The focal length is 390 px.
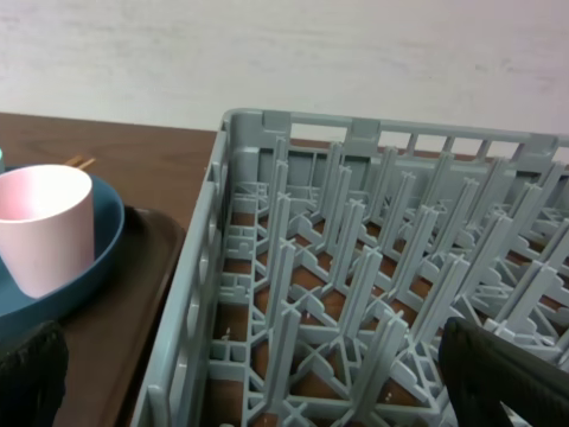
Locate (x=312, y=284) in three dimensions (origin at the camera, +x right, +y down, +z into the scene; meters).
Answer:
(0.023, 0.060, 0.335)

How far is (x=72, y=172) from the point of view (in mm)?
274

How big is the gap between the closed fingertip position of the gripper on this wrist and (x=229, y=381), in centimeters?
17.4

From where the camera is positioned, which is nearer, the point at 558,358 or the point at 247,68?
the point at 558,358

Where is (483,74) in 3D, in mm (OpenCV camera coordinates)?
(274, -194, 561)

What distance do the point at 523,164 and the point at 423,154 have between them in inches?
3.89

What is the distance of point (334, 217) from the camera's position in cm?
37.0

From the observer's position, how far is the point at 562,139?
42.7 centimetres

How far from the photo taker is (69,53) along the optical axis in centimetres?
52.8

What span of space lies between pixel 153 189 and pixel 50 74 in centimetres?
29.0

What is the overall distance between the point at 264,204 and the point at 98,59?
13.76 inches

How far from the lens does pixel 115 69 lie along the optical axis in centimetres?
54.3

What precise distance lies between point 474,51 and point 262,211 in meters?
0.379

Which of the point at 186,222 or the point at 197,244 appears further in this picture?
the point at 186,222

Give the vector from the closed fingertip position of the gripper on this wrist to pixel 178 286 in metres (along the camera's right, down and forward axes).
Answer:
(-0.041, 0.001, 0.086)

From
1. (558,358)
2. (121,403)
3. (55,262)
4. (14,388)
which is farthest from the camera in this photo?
(558,358)

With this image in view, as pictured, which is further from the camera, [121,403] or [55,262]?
[55,262]

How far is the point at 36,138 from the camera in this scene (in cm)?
51.0

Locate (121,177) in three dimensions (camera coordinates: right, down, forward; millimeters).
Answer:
(-198, -44, 449)

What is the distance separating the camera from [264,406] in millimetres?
228

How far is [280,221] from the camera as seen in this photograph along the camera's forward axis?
0.970 feet

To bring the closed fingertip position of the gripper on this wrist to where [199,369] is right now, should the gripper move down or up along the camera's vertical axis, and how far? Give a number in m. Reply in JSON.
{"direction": "down", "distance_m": 0.055}

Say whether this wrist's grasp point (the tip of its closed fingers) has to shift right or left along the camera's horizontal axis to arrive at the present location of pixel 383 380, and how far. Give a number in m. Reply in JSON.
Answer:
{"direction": "right", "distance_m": 0.064}

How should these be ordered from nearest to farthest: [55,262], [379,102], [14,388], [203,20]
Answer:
[14,388]
[55,262]
[203,20]
[379,102]

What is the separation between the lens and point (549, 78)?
567 mm

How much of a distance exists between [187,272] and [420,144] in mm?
494

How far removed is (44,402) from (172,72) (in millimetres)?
542
